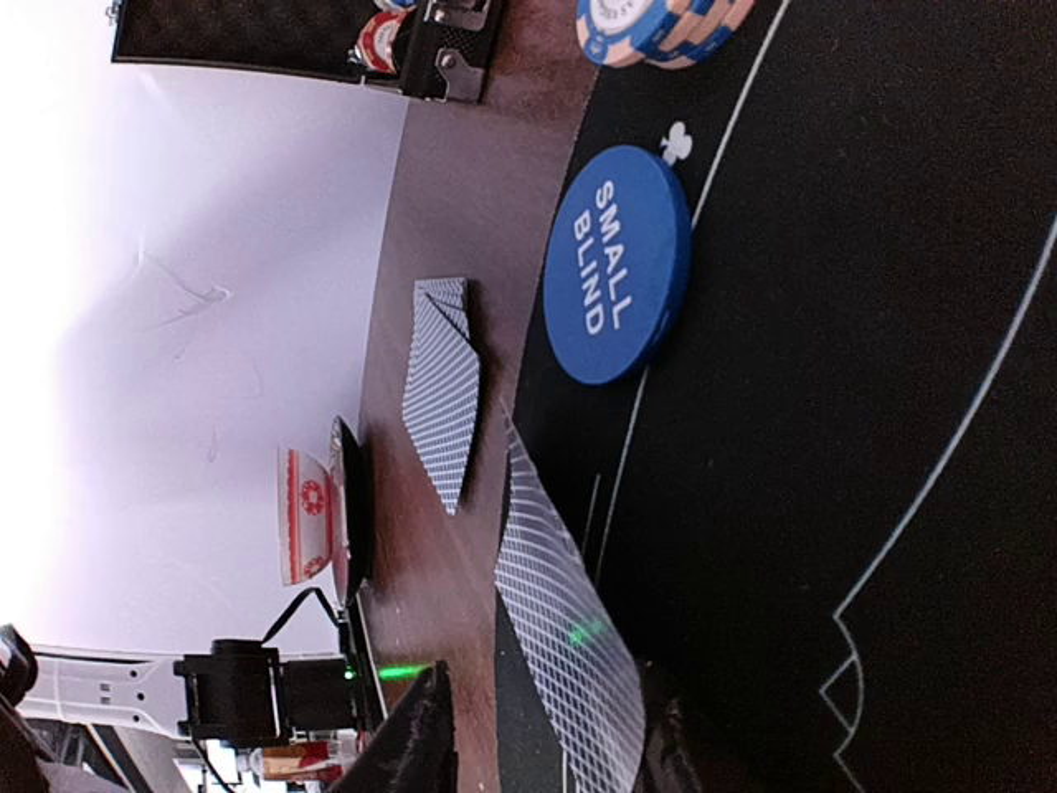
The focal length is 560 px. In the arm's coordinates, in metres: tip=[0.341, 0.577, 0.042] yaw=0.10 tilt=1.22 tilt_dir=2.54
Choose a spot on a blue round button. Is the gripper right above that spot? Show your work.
Blue round button: at (618, 251)
Going straight down, the gripper lands at: (598, 683)
Gap right in the picture ≈ 0.014 m
Gap up in the picture ≈ 0.081 m
Picture right, in the arm's axes = (cos(yaw), sin(yaw)) = (cos(0.10), sin(0.10)) = (0.995, 0.100)
Picture up, in the arm's axes = (-sin(yaw), cos(yaw)) = (-0.100, 0.995)
Move = gap right · picture right + gap up · picture up = 0.014 · (0.995, 0.100) + 0.081 · (-0.100, 0.995) = (0.006, 0.082) m
Goal = tip + move = (0.341, 0.577) + (0.006, 0.082) = (0.347, 0.659) m
Length of the move = √(0.006² + 0.082²) = 0.082 m
Lined up (within 0.02 m)? 0.082 ≥ 0.02, so no
